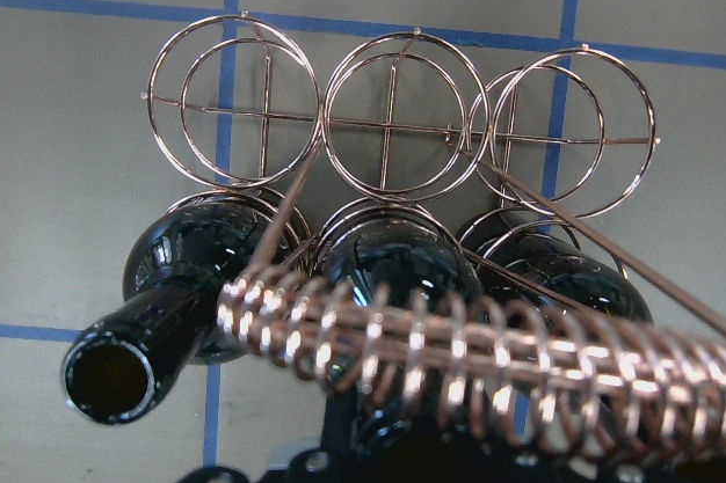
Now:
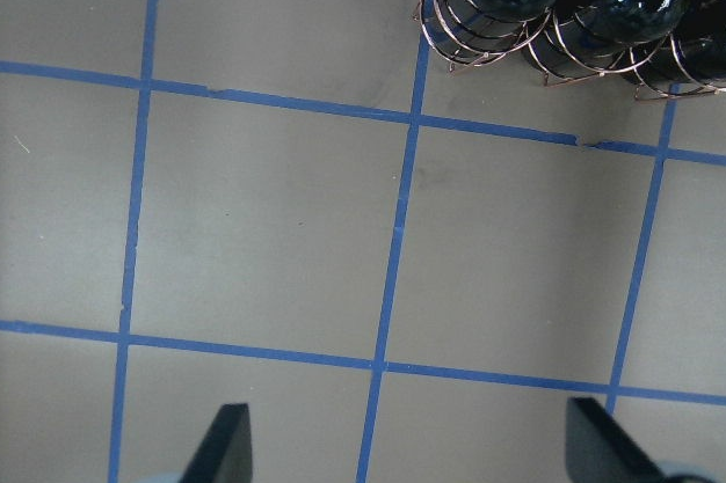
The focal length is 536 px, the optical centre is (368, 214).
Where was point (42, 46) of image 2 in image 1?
out of view
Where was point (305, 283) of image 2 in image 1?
out of view
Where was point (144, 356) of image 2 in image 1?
out of view
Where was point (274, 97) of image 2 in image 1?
[42, 329]
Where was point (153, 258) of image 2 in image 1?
out of view
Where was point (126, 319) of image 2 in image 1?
out of view
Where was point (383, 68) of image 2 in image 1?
hidden
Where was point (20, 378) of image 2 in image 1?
out of view
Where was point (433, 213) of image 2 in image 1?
[249, 451]
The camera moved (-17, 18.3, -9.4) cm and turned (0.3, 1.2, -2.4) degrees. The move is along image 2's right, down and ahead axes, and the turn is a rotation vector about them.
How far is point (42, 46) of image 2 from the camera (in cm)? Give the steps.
In image 1: out of view, so can't triangulate
Depth ~ 47.2 cm
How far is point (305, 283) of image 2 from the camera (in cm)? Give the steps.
In image 1: out of view, so can't triangulate
Depth ~ 51.0 cm
